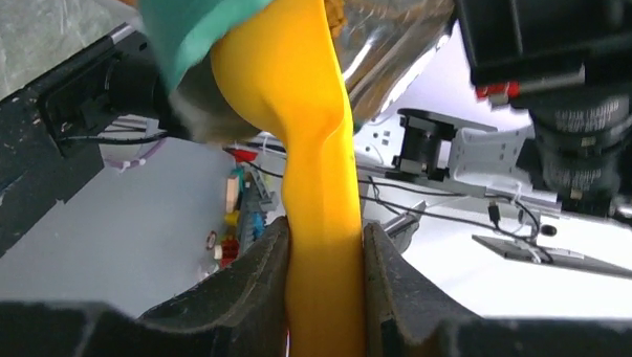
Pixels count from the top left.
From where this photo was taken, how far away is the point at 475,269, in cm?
103.9 centimeters
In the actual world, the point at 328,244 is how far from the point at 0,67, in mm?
377 millimeters
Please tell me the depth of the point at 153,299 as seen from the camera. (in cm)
71.8 centimeters
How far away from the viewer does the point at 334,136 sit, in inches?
5.5 inches
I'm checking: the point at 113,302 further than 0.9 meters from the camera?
nope
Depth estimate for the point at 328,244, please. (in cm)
12.5 centimeters
